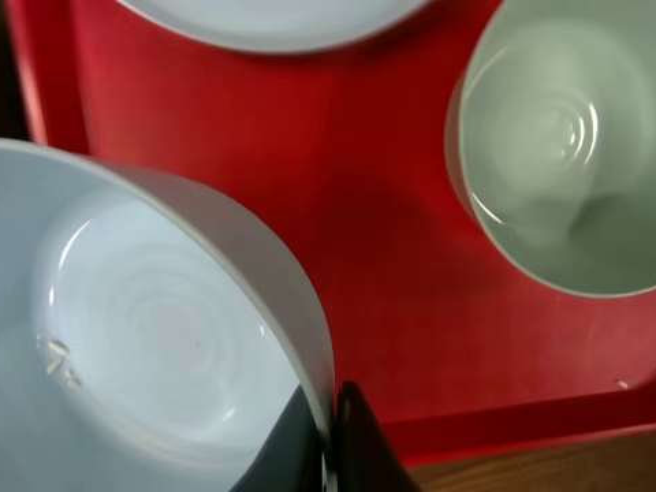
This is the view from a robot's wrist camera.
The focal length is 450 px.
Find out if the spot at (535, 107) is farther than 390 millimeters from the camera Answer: no
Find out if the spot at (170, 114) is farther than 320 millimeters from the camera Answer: no
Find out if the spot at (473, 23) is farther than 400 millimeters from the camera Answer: no
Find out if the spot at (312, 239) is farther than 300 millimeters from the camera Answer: no
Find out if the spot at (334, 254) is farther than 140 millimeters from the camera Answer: yes
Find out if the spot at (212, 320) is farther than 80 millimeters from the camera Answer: yes
